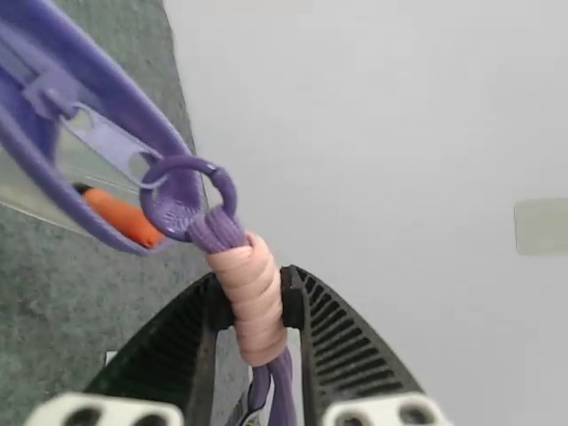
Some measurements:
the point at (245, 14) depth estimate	408 mm
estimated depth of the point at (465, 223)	371 mm
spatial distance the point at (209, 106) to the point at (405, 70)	202 mm
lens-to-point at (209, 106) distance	436 mm
